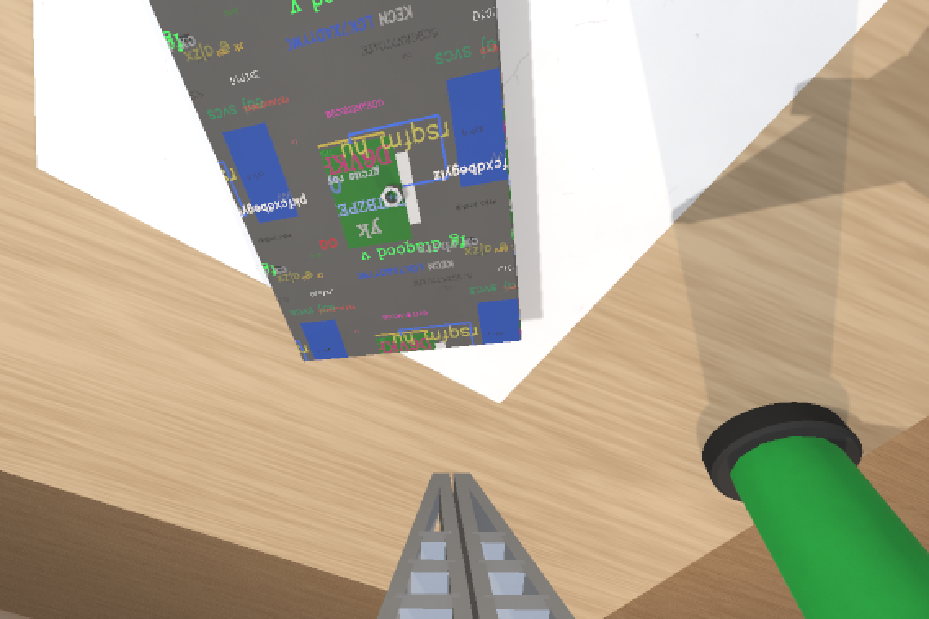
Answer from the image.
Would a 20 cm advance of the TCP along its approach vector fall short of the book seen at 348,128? No
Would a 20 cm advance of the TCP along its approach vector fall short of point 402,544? Yes
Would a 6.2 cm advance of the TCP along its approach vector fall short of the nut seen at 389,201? Yes
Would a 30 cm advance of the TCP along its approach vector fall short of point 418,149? No
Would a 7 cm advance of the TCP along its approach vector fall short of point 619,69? Yes
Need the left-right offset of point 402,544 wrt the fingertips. 21 mm to the left
